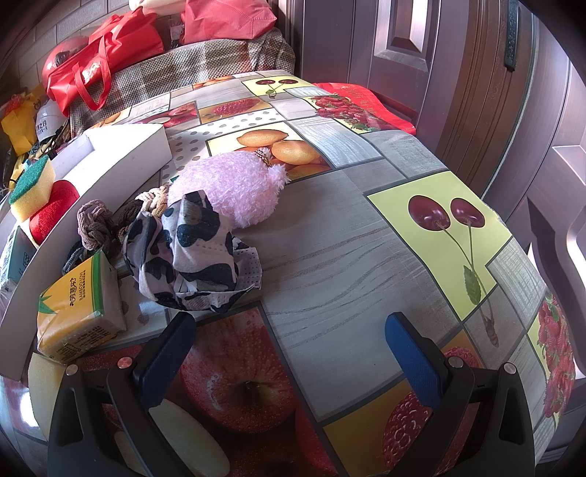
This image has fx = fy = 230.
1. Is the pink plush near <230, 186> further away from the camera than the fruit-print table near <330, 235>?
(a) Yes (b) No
b
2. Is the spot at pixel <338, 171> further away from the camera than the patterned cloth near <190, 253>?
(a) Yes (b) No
a
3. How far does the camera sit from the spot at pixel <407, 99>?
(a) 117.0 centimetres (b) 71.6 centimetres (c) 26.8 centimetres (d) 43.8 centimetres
d
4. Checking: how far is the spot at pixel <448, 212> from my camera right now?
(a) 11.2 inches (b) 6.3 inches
b
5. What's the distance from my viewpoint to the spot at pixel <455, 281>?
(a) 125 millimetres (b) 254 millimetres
a
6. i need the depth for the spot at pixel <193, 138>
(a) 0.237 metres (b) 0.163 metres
a
